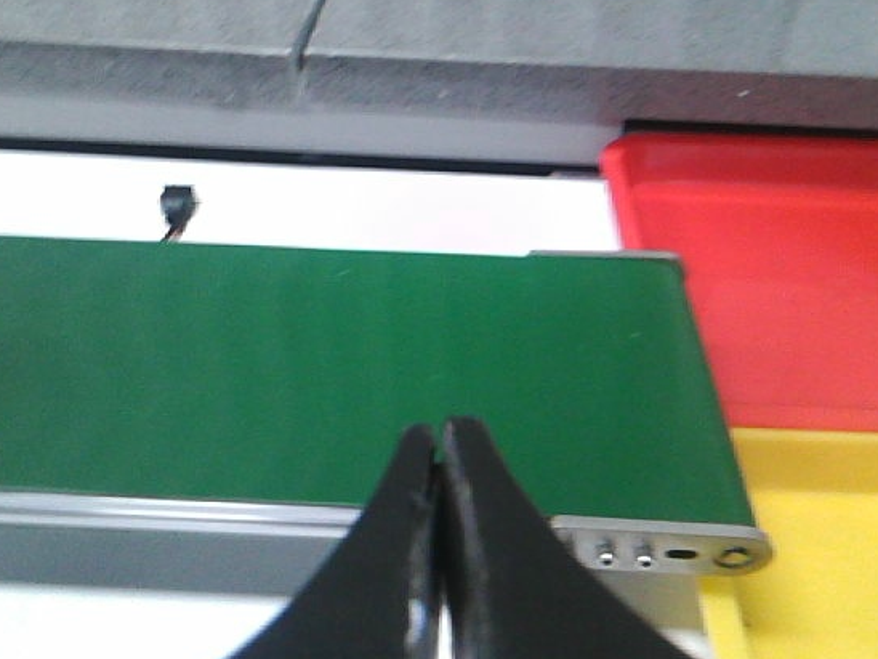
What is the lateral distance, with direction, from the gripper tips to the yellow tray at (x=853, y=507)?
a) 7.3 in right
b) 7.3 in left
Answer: a
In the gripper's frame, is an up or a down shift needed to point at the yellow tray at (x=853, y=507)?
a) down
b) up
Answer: a
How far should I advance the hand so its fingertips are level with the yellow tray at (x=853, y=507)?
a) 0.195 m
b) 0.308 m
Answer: a
